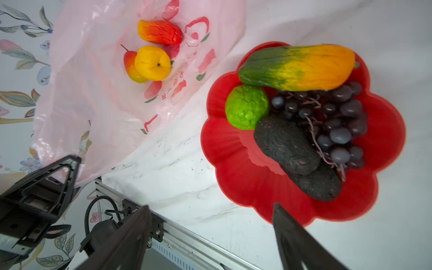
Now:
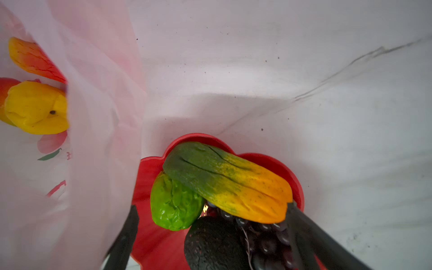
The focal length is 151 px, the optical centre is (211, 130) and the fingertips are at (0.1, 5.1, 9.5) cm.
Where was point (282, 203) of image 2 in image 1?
[344, 58]
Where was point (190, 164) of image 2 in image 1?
[260, 59]
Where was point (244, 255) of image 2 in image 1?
[308, 134]
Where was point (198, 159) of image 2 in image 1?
[267, 53]
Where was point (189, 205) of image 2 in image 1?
[258, 102]
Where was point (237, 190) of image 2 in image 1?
[302, 58]
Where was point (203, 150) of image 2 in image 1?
[271, 48]
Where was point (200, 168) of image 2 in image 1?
[269, 58]
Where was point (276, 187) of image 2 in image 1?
[338, 50]
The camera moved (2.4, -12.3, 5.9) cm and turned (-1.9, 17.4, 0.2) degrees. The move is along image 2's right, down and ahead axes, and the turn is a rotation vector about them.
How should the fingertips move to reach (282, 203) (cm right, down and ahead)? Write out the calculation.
Same point in image 1: (344, 58)
Lens distortion: small, but non-square pixels can throw off triangulation
Depth by eye ~ 11.8 cm
Right of the camera ~ 5.6 cm
Down from the camera ~ 5.4 cm
Offset = (right, down, depth) - fingertips = (5.6, 5.4, 11.8) - (0.1, 5.1, 9.5) = (5.5, 0.3, 2.3) cm
Between the fingers? no
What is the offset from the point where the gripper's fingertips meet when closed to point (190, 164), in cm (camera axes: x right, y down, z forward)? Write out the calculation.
Same point in image 1: (260, 59)
Lens distortion: small, but non-square pixels can throw off triangulation
Depth by eye ~ 14.5 cm
Right of the camera ~ -2.0 cm
Down from the camera ~ 3.1 cm
Offset = (right, down, depth) - fingertips = (-2.0, 3.1, 14.5) - (0.1, 5.1, 9.5) = (-2.1, -2.0, 5.0) cm
Between the fingers? no
